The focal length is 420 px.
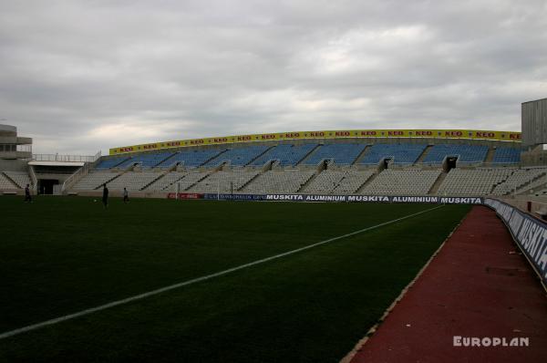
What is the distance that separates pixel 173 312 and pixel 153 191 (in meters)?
61.7

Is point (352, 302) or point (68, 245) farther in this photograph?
point (68, 245)

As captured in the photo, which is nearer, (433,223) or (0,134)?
(433,223)

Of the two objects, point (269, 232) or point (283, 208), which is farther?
point (283, 208)

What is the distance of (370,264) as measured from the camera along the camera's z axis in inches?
344

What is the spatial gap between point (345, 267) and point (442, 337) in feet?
12.3

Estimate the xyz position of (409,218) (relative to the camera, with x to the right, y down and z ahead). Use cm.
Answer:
(739, 200, 2264)

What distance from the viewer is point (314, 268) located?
27.1 feet

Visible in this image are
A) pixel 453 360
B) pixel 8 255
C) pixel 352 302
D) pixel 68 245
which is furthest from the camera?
pixel 68 245

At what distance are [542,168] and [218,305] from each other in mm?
49952

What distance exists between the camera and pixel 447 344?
4.46 meters

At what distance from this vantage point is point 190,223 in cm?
1803

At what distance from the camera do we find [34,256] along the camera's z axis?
9.05 m

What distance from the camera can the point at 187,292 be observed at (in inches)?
246

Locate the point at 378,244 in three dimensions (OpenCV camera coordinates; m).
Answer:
(2.99, 1.80, 11.85)

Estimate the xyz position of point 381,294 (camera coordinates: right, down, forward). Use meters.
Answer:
(1.64, 1.71, 6.34)

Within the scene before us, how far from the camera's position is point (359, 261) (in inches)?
361

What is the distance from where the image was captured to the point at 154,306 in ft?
17.9

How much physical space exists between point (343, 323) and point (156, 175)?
69.4 m

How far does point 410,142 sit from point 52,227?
191ft

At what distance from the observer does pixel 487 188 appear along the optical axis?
154ft

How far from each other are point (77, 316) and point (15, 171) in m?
76.7

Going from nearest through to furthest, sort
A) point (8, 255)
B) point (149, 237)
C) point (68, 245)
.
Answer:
point (8, 255), point (68, 245), point (149, 237)
